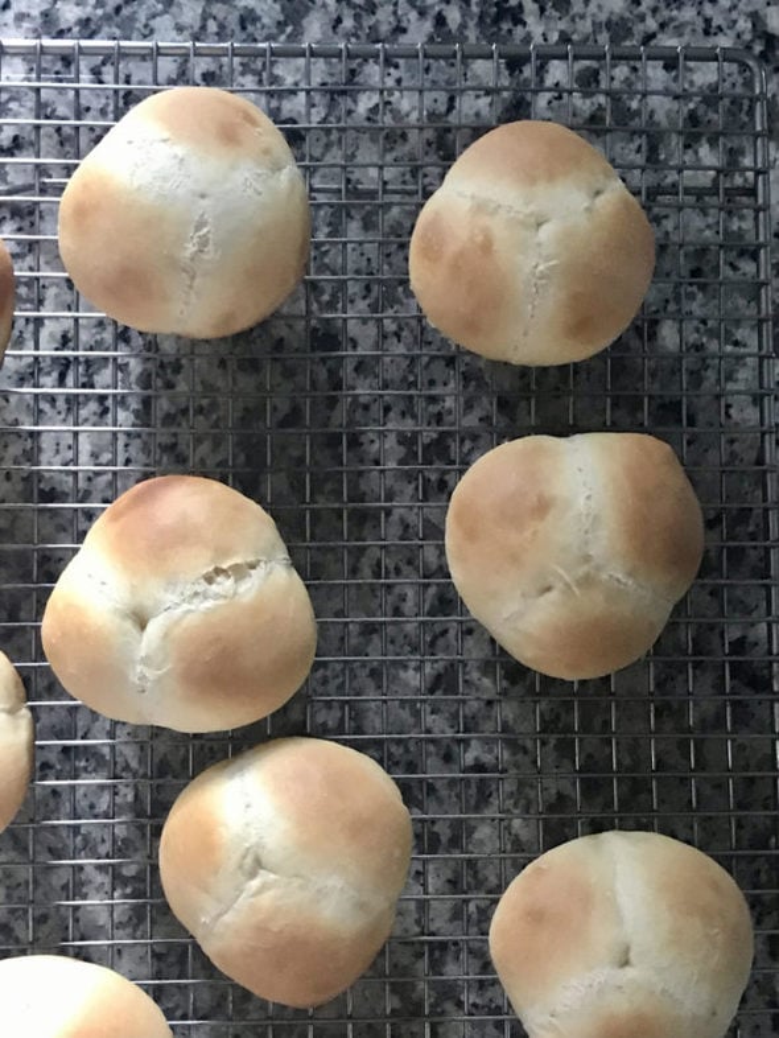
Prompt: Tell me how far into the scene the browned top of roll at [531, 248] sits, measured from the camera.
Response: 51.4 cm

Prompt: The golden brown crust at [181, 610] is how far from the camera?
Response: 50.6 cm

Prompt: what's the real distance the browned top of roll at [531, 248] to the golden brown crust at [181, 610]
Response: 13.1 cm

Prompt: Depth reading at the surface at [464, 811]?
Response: 54.4 cm

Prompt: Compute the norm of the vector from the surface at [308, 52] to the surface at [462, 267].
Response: 8.0 cm

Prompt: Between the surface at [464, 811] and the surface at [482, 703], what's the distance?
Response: 3.0 cm

